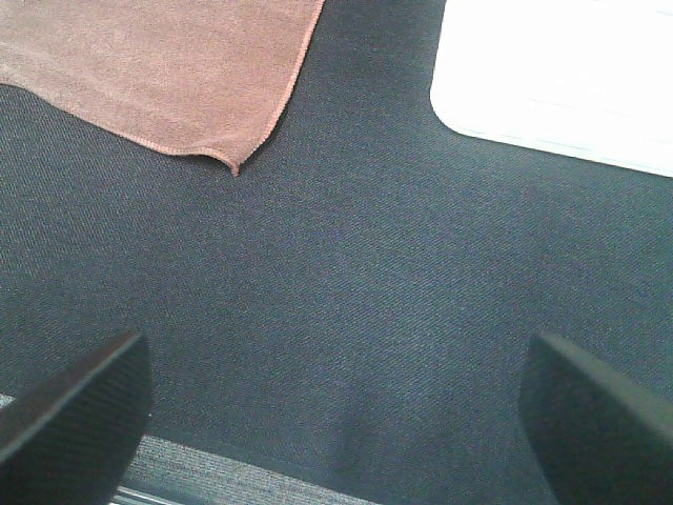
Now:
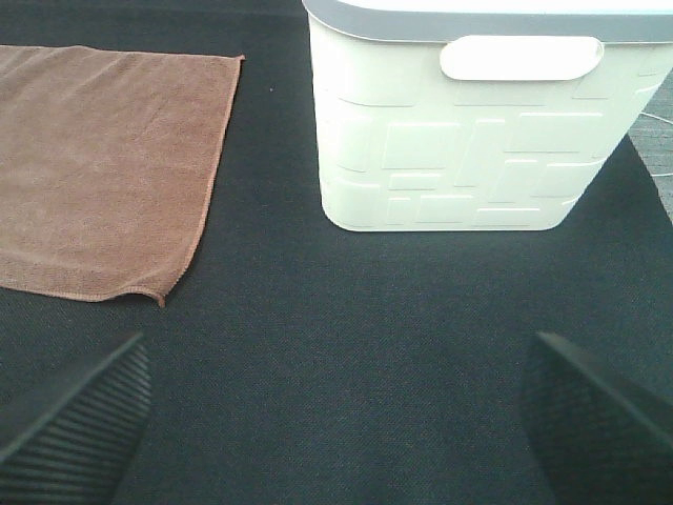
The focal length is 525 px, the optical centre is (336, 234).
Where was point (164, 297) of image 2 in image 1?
[239, 165]
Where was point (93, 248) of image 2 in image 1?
[170, 91]
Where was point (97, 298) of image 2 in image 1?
[168, 151]
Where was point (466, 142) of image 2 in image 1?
[648, 63]
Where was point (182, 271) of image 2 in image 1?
[261, 141]
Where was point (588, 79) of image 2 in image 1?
out of view
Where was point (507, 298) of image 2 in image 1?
[619, 252]
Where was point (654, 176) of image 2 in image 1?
out of view
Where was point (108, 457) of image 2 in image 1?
on the gripper
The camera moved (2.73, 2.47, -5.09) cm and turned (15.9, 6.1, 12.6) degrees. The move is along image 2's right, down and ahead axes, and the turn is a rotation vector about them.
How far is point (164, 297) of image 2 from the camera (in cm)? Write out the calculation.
Same point in image 1: (239, 165)
Lens distortion: small
With the camera's turn undone = (239, 165) rotated by (-15.9, -6.1, -12.6) degrees = (182, 341)
Parallax in y = 341 − 297 = 44 px
Pixels from centre = 341 − 234 = 107 px
Depth = (focal length × move down − pixels from centre × move ahead) ÷ parallax = (525 × 2.47 − 107 × (-5.09)) ÷ 44 = (1296.75 − (-544.63)) ÷ 44 = 1841.38 ÷ 44 = 41.8 cm
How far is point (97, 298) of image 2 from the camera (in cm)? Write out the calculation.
Same point in image 1: (168, 151)
Lens distortion: small
With the camera's turn undone = (168, 151) rotated by (-15.9, -6.1, -12.6) degrees = (105, 343)
Parallax in y = 343 − 298 = 45 px
Pixels from centre = 343 − 234 = 109 px
Depth = (focal length × move down − pixels from centre × move ahead) ÷ parallax = (525 × 2.47 − 109 × (-5.09)) ÷ 45 = (1296.75 − (-554.81)) ÷ 45 = 1851.56 ÷ 45 = 41.1 cm
